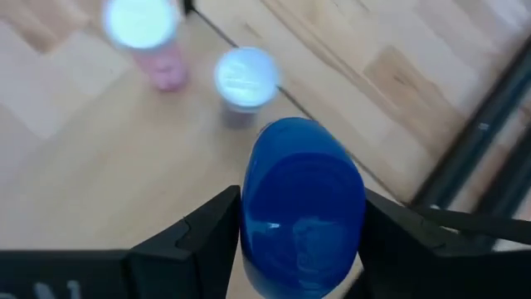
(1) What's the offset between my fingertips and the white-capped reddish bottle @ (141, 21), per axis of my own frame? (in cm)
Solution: 6.2 centimeters to the left / 6.7 centimeters up / 2.3 centimeters forward
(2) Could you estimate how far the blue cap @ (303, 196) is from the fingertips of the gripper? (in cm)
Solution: 3.4 centimeters
